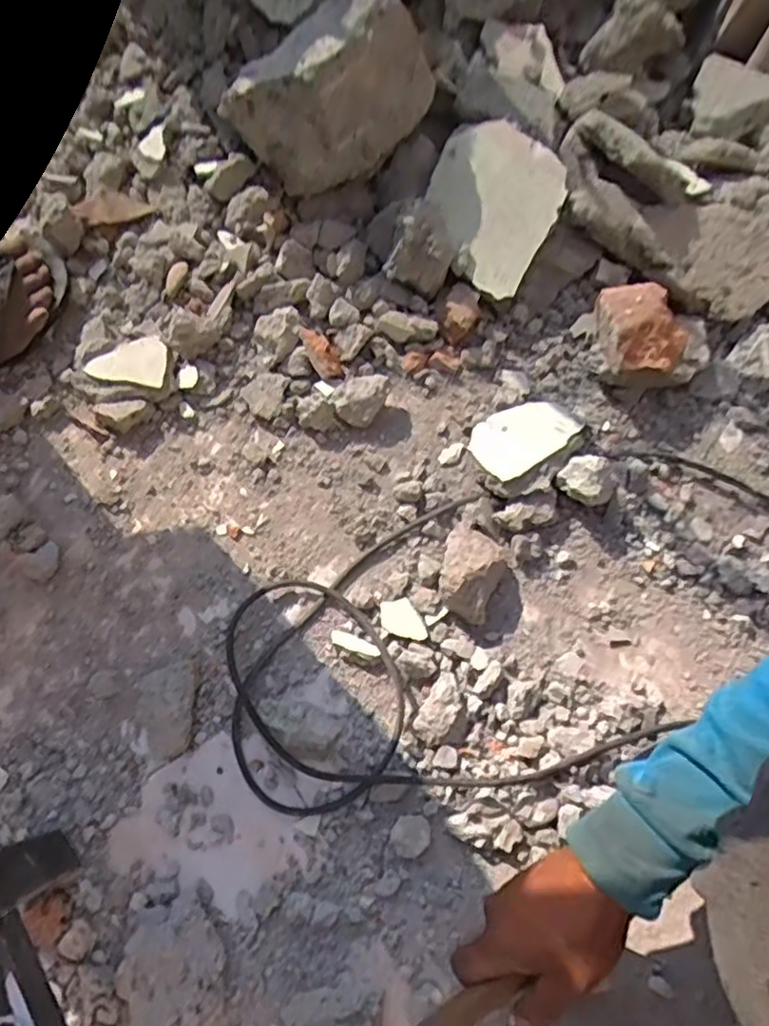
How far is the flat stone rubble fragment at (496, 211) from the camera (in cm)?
66.0
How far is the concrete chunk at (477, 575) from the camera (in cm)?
59.1
